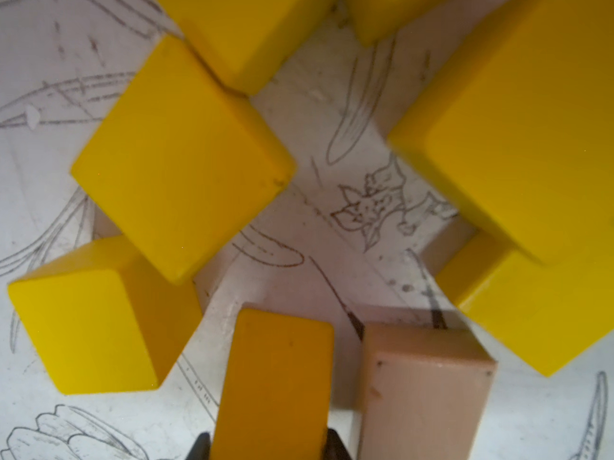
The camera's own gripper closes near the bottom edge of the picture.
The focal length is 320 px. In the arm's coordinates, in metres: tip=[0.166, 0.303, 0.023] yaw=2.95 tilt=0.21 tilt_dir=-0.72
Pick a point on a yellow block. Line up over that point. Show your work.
Yellow block: pixel (182, 166)
Spot straight below the gripper: (275, 406)
Offset right in the picture ≈ -0.013 m
Offset up in the picture ≈ 0.077 m
Picture right, in the arm's axes = (cos(yaw), sin(yaw)) = (cos(2.95), sin(2.95)) = (-0.982, 0.190)
Picture up, in the arm's axes = (-sin(yaw), cos(yaw)) = (-0.190, -0.982)
Move = offset right × picture right + offset up × picture up = -0.013 × (-0.982, 0.190) + 0.077 × (-0.190, -0.982) = (-0.002, -0.078) m
Goal = tip + move = (0.166, 0.303) + (-0.002, -0.078) = (0.164, 0.225) m
Length of the move = √((-0.002)² + (-0.078)²) = 0.078 m
Lined up already (within 0.02 m)? 0.078 ≥ 0.02, so no
